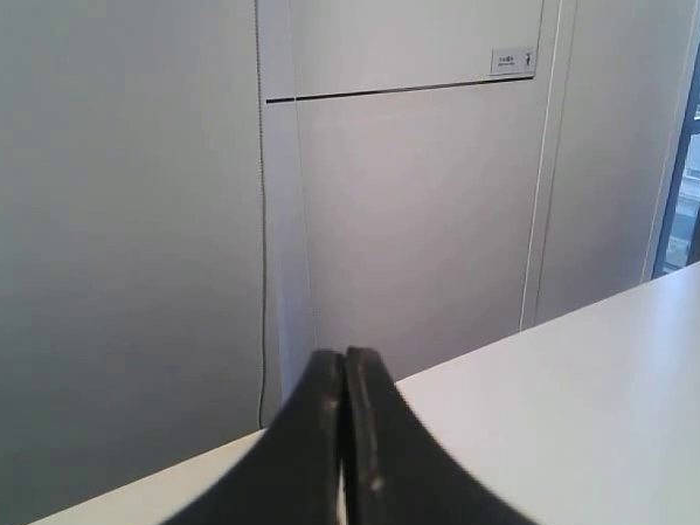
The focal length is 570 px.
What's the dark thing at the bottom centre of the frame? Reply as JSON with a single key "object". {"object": "gripper"}
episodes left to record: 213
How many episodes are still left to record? 213 episodes
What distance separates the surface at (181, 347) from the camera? 40.3 inches.
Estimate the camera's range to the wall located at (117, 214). 34.3 inches.
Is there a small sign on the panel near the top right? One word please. Yes
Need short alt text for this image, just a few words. Empty white surface beside grey panels
